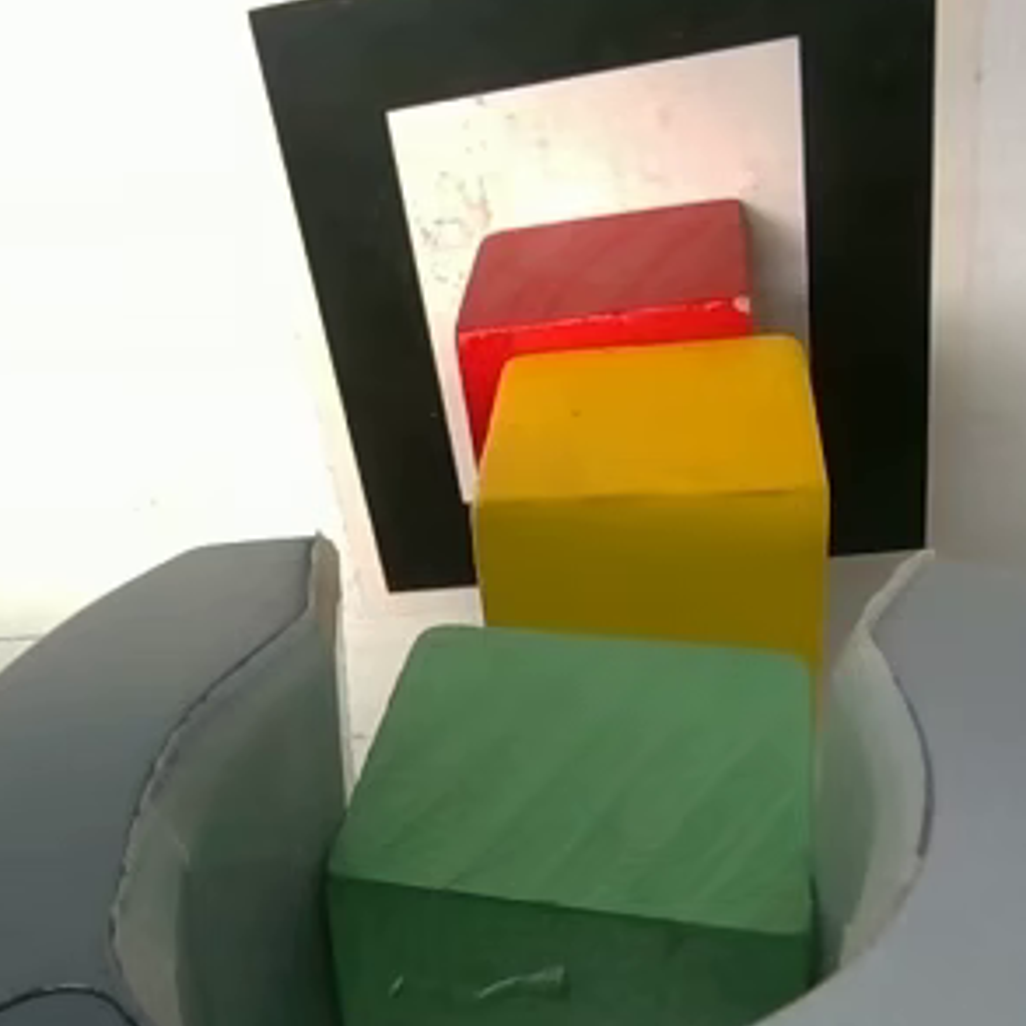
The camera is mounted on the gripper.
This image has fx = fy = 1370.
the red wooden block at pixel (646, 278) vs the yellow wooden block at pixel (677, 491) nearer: the yellow wooden block
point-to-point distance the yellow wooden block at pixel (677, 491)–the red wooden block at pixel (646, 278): 5.2cm
